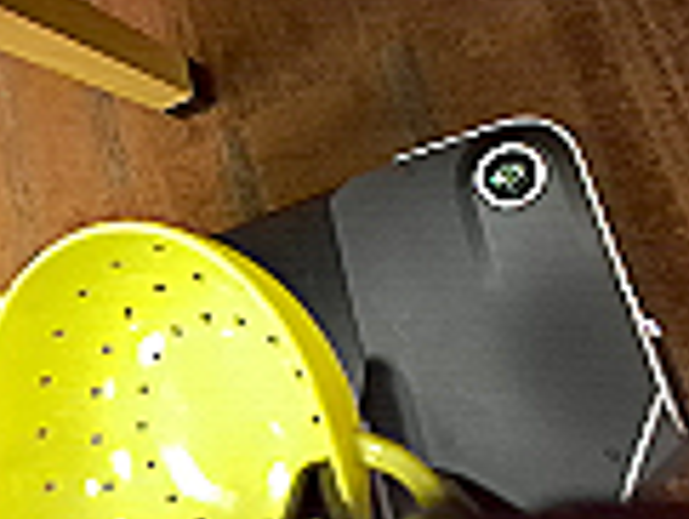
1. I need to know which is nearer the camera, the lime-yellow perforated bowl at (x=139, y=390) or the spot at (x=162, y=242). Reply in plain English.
The spot at (x=162, y=242) is closer to the camera.
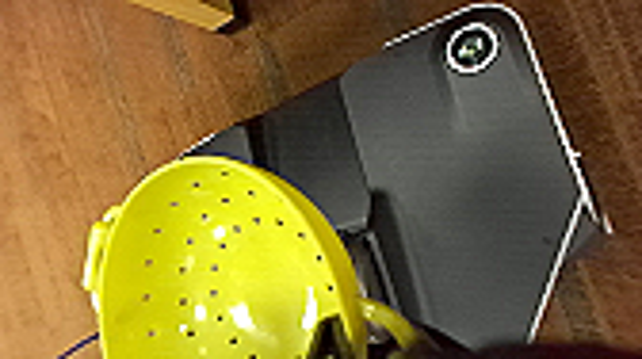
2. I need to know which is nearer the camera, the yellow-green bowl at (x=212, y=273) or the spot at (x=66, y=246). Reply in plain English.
The yellow-green bowl at (x=212, y=273) is closer to the camera.
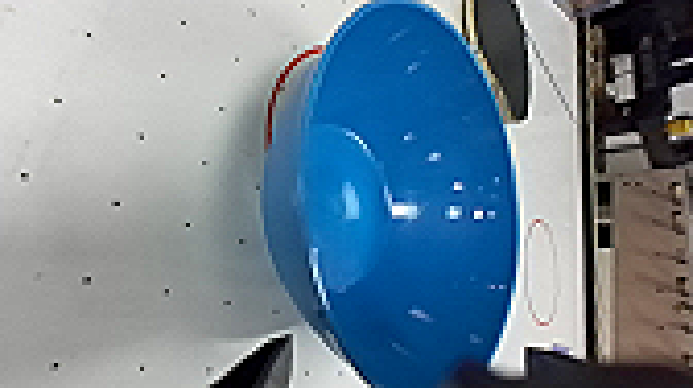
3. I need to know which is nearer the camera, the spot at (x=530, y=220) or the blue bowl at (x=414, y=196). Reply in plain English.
The blue bowl at (x=414, y=196) is closer to the camera.
